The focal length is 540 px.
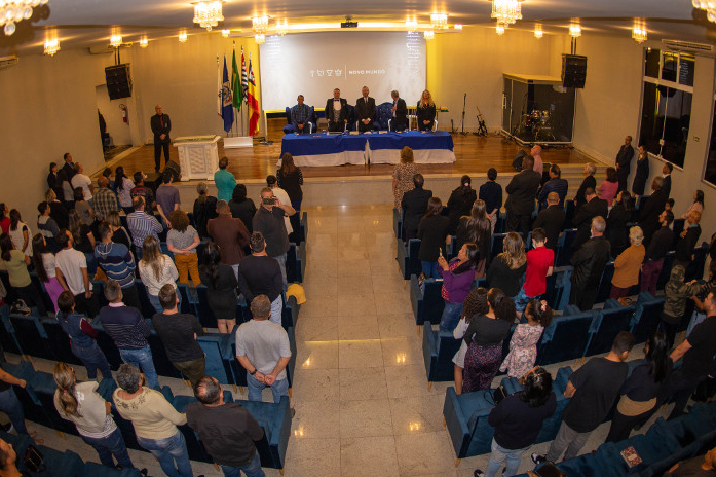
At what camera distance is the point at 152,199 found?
26.4ft

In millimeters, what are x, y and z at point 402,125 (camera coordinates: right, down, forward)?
(1074, -2742, 13015)

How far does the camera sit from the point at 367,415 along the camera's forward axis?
17.2ft

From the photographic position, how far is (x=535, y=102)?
1404 cm

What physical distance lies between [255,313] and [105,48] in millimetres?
11259

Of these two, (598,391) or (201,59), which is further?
(201,59)

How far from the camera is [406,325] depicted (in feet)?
22.0

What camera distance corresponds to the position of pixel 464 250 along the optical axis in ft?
17.1

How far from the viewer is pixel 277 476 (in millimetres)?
4626

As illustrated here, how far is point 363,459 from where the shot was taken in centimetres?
476

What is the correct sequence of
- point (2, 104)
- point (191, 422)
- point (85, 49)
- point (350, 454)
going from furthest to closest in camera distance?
1. point (85, 49)
2. point (2, 104)
3. point (350, 454)
4. point (191, 422)

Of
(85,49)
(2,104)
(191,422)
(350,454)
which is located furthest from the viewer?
(85,49)

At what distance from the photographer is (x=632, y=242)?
238 inches

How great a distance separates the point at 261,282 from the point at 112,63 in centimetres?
1134

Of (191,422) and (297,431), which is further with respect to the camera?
(297,431)

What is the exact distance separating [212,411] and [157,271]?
86.7 inches

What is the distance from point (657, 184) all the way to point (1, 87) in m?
10.7

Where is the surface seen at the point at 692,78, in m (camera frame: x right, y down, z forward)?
(6.05, -2.89, 9.65)

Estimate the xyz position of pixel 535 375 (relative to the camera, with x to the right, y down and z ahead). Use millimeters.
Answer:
(1202, 927, 3644)

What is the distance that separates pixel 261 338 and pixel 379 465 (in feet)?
5.07

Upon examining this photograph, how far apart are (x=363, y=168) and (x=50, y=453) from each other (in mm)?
8919

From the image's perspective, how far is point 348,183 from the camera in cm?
1106

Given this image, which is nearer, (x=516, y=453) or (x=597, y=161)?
(x=516, y=453)
